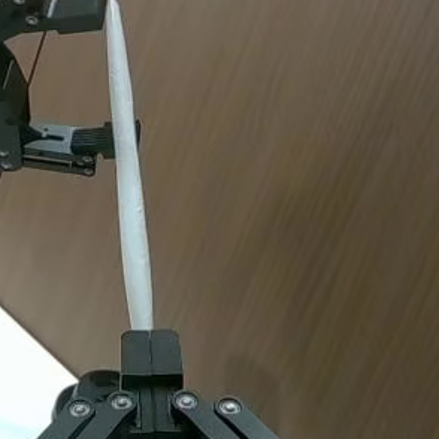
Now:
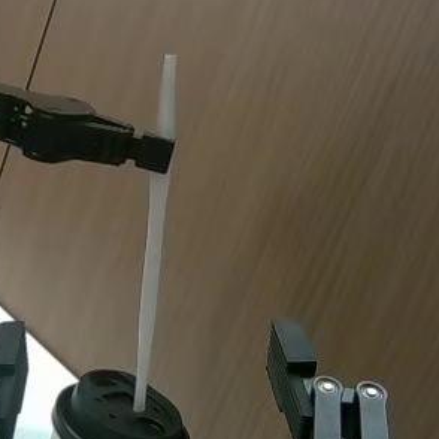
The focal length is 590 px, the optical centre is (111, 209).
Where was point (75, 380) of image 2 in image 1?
[75, 380]
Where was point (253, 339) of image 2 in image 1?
[253, 339]
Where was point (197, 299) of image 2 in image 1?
[198, 299]
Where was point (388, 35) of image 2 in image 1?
[389, 34]
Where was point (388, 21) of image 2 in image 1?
[389, 21]
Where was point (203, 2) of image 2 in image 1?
[203, 1]
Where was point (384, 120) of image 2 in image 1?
[384, 120]
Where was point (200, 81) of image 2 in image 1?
[200, 81]
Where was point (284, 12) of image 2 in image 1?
[284, 12]
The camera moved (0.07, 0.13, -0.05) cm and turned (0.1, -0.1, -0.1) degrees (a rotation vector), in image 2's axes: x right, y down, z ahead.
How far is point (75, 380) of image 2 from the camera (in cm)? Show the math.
In image 1: (75, 380)
Lens distortion: small
With the camera's turn undone = (75, 380) rotated by (-0.1, 0.1, 0.1) degrees = (76, 381)
Parallax in x = 76 − 75 = 1 px, too small to triangulate
Depth ≈ 61.1 cm
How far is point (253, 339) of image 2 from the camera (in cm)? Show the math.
In image 1: (253, 339)
Lens distortion: small
With the camera's turn undone = (253, 339) rotated by (-0.1, 0.1, 0.1) degrees = (254, 340)
Parallax in x = 254 − 253 = 1 px, too small to triangulate
Depth ≈ 47.7 cm
